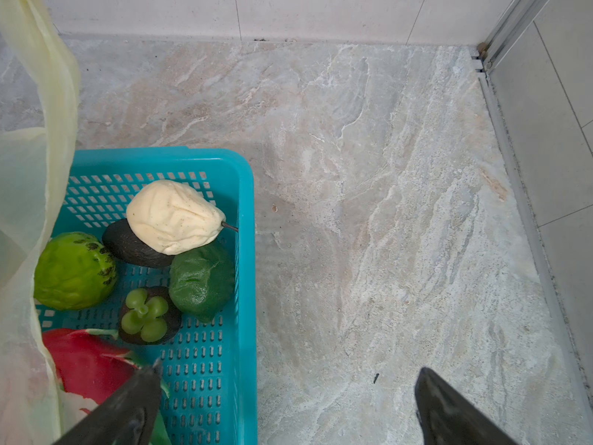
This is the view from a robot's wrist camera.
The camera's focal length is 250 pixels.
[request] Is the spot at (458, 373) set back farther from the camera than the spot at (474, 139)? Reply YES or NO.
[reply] NO
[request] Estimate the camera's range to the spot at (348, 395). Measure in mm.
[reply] 259 mm
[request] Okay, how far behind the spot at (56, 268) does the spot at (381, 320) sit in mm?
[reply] 60 mm
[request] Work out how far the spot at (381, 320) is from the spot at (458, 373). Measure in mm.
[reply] 95 mm
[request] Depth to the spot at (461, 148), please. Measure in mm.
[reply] 380 mm
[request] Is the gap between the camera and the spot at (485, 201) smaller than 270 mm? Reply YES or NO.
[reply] NO
